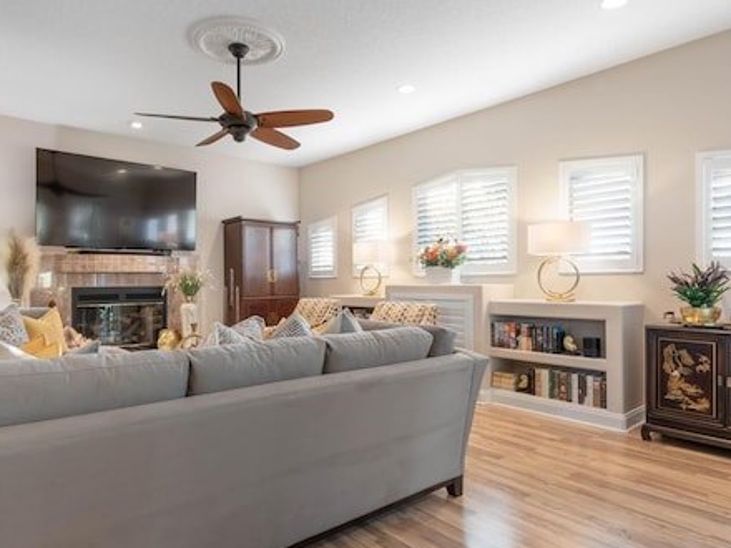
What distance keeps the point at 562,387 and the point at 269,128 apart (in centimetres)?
316

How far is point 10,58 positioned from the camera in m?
3.50

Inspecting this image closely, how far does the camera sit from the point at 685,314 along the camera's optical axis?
3.59 metres

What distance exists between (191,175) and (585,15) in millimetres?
4579

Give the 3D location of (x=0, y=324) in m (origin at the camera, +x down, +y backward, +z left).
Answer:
(0.34, -3.05, 2.44)

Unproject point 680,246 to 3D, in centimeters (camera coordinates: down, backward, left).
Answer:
(-21, -391, -239)

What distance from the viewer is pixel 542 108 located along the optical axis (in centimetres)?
467

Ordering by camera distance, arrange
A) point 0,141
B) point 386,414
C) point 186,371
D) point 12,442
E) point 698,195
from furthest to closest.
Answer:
point 0,141
point 698,195
point 386,414
point 186,371
point 12,442

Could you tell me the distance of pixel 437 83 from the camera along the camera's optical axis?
434 centimetres

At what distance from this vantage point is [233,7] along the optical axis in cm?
298

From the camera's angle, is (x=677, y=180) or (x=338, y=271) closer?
(x=677, y=180)

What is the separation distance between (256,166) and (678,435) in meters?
5.72

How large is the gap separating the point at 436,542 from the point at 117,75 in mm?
4061

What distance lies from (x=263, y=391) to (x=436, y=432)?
3.45 ft

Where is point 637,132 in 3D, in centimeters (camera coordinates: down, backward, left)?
(-115, -413, -219)

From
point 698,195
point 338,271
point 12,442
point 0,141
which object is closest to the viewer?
point 12,442

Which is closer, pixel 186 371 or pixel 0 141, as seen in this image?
pixel 186 371

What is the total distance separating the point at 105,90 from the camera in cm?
416

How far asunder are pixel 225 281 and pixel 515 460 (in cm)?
452

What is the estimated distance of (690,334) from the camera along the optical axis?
11.3 feet

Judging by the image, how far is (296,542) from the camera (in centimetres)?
195

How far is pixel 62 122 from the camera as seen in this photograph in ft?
16.4

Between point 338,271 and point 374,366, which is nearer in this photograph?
point 374,366
